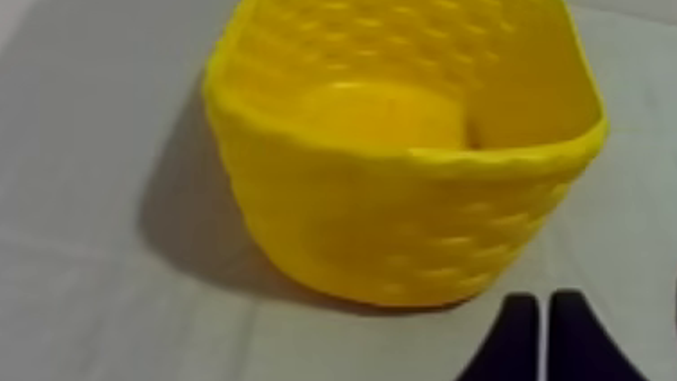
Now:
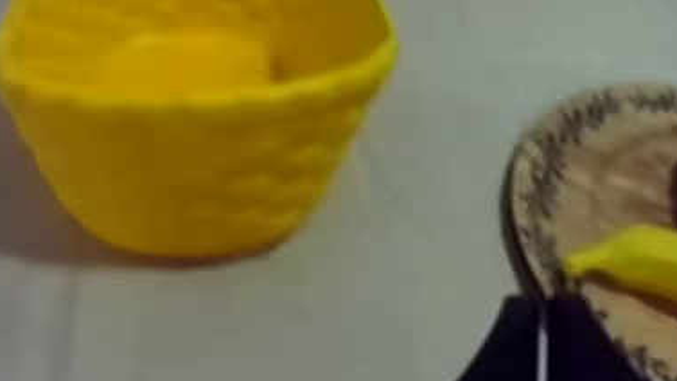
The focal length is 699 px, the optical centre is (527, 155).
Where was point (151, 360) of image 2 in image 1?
out of view
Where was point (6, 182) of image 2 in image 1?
[190, 201]
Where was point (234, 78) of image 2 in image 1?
[428, 134]
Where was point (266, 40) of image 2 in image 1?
[462, 102]
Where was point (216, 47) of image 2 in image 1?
[412, 102]
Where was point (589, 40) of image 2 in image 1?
out of view
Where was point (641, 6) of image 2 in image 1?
out of view
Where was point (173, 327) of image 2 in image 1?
[348, 367]
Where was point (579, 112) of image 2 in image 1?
out of view
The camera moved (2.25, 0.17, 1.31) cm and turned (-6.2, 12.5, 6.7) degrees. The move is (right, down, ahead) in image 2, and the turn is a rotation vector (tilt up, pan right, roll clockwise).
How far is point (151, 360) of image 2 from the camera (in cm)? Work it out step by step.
Same point in image 1: out of view, so can't triangulate
Depth ≈ 26.9 cm
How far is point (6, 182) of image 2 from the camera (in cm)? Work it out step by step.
Same point in image 1: (190, 201)
Lens distortion: too large to triangulate
Depth ≈ 30.8 cm
